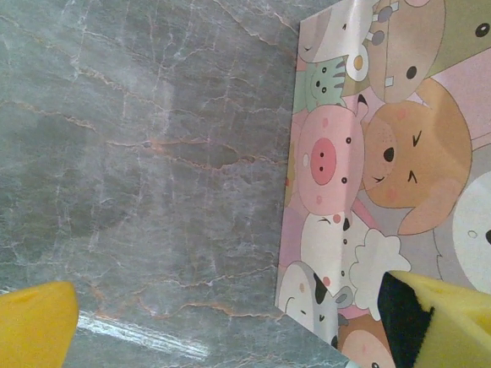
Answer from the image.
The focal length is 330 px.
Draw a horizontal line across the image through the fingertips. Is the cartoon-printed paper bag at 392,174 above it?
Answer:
Yes.
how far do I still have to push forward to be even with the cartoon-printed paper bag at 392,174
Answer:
7.6 cm ahead.
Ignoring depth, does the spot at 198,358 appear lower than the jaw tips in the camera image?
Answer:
Yes.
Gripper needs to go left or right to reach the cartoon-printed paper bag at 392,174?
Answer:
My answer: right.
